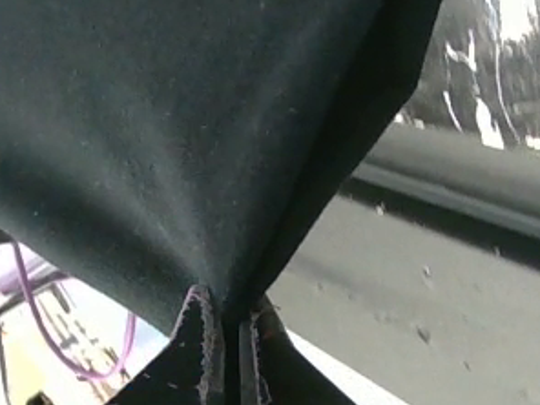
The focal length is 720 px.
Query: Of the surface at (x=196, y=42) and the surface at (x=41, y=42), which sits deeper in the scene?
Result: surface at (x=41, y=42)
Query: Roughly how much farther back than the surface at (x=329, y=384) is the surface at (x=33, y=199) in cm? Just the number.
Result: 11.8
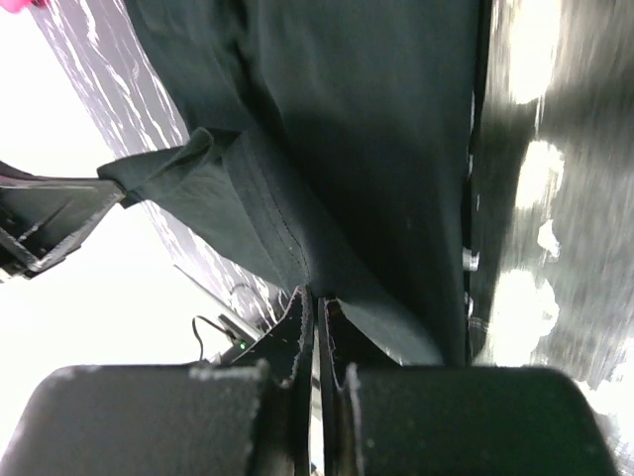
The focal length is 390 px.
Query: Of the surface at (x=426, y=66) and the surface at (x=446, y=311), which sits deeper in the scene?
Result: surface at (x=446, y=311)
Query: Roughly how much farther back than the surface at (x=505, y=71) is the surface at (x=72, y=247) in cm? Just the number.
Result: 17.4
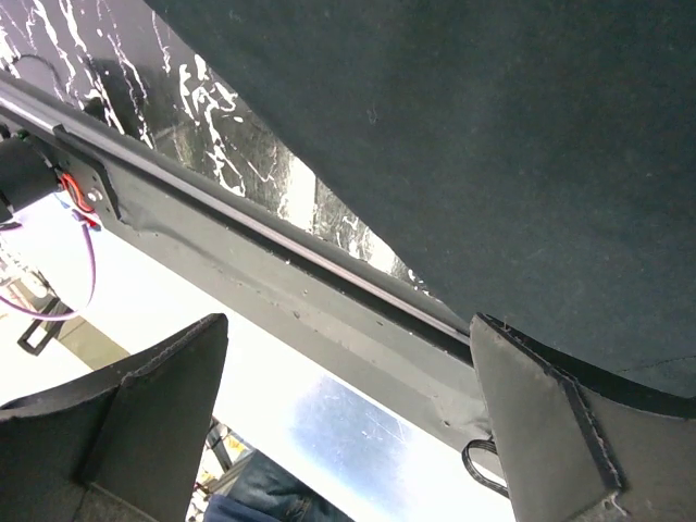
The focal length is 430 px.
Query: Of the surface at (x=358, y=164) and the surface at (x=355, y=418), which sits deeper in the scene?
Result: surface at (x=355, y=418)
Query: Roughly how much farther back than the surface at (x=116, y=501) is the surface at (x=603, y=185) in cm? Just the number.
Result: 8.9
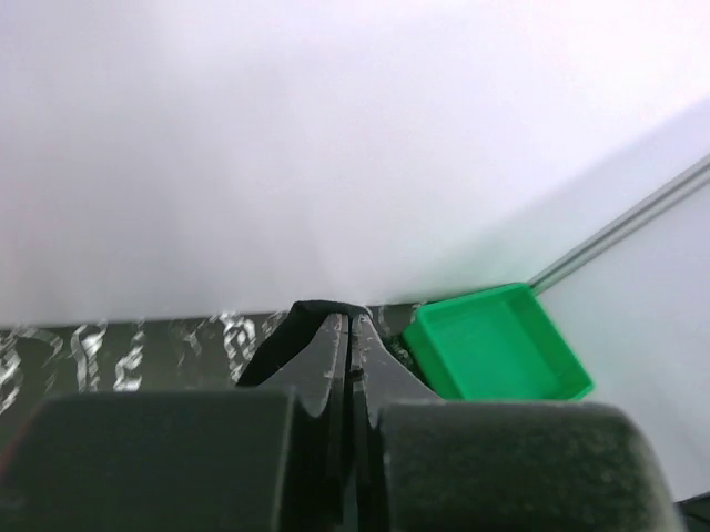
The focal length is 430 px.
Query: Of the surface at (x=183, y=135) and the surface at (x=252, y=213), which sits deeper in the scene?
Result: surface at (x=252, y=213)
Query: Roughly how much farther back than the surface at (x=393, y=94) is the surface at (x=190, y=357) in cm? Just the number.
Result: 16.2
